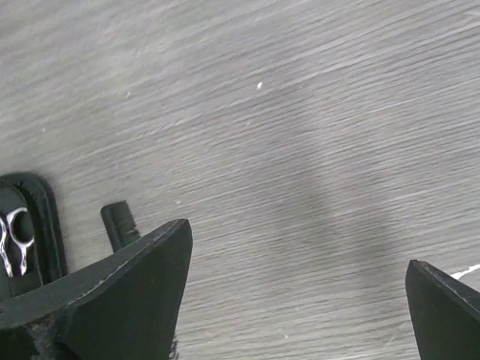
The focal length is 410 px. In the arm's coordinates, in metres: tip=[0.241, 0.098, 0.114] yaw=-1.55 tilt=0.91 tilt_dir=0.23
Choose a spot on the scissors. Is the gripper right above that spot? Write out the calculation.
Scissors: at (8, 225)
Where the gripper would land: (340, 251)
Gap right in the image ≈ -0.239 m
Gap up in the image ≈ 0.015 m
Image right, in the arm's axes = (cos(yaw), sin(yaw)) = (cos(-1.55), sin(-1.55)) = (0.021, -1.000)
Image up, in the arm's axes = (-sin(yaw), cos(yaw)) = (1.000, 0.021)
Move = gap right * image right + gap up * image up = -0.239 * (0.021, -1.000) + 0.015 * (1.000, 0.021) = (0.010, 0.239) m
Goal = tip + move = (0.241, 0.098) + (0.010, 0.239) = (0.251, 0.337) m
Length of the move = sqrt(0.010^2 + 0.239^2) = 0.239 m
Lined up (within 0.02 m)? 0.239 >= 0.02, so no
